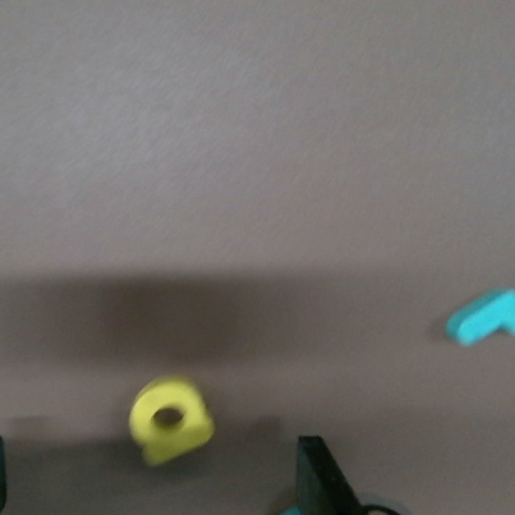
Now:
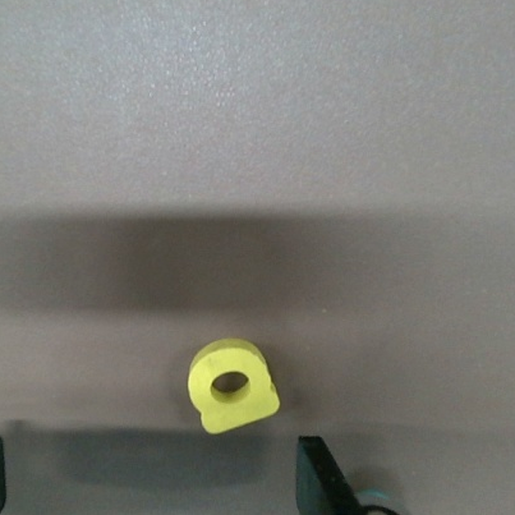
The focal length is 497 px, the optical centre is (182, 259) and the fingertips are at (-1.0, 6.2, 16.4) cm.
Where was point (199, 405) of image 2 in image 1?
[141, 438]
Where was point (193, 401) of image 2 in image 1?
[136, 435]
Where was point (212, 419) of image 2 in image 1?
[151, 451]
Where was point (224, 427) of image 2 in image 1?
[162, 458]
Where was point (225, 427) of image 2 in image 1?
[163, 458]
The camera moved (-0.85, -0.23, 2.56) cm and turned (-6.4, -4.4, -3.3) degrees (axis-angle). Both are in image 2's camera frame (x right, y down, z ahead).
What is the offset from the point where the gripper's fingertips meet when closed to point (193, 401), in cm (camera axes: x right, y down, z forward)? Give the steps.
Same point in image 1: (136, 435)
Lens distortion: small
With the camera's turn undone = (136, 435) rotated by (6.4, 4.4, 3.3) degrees = (167, 372)
Shift in y = 372 - 401 = -29 px
Pixels from centre = 372 - 259 = 113 px
Depth = (focal length * move down - pixels from centre * move ahead) / shift = (497 * (-0.23) - 113 * 2.56) / (-29) = (-114.31 - 289.28) / (-29) = -403.59 / (-29) = 13.9 cm
Right of the camera = (x - centre x) * depth / focal length = (193 - 182) * 13.9 / 497 = 0.3 cm
Down from the camera = (y - centre y) * depth / focal length = (401 - 259) * 13.9 / 497 = 4.0 cm
From the fingertips = (right, down, depth) - fingertips = (0.3, 4.0, 13.9) - (-1.0, 6.2, 16.4) = (1.3, -2.2, -2.5) cm
If I closed now, would that point be between the fingertips? no
